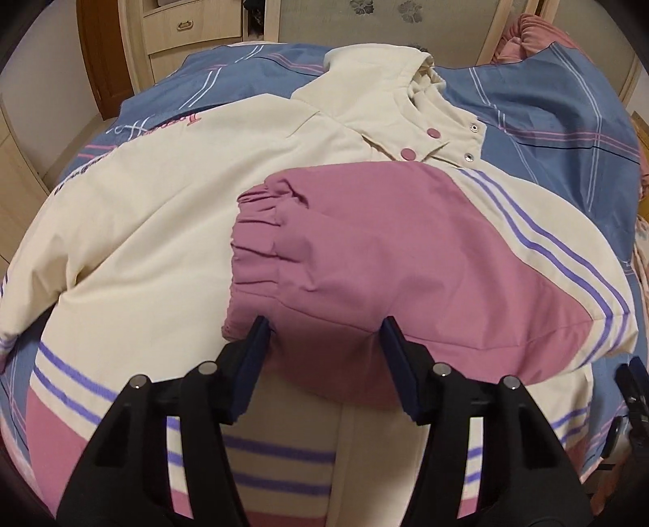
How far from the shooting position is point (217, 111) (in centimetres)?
20.1

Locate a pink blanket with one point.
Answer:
(535, 36)

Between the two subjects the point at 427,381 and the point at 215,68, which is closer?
the point at 427,381

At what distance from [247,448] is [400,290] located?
11.4 centimetres

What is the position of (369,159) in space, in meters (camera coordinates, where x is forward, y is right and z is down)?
(0.213, 0.041, -0.090)

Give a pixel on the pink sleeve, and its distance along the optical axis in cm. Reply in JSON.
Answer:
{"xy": [365, 251], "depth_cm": 11.7}

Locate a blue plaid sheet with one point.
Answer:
(547,134)

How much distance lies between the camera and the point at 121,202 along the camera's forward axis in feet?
0.452

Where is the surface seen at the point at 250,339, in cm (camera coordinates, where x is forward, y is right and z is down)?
(9.1, -2.9, 3.2)

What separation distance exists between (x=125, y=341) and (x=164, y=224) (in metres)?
0.083

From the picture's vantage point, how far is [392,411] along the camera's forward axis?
0.118 m

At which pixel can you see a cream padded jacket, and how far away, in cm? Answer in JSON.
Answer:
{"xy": [170, 226], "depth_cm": 14.8}

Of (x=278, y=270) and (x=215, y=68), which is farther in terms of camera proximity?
(x=215, y=68)

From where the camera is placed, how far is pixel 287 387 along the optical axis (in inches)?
4.73

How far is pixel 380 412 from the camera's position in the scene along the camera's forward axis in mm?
118

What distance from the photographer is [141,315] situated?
0.122m

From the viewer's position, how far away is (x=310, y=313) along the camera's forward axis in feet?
0.349

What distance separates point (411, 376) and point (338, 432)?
69 millimetres

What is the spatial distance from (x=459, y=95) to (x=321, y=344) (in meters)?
0.631

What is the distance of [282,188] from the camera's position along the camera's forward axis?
129 millimetres

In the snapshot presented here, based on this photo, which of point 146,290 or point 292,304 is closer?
point 292,304
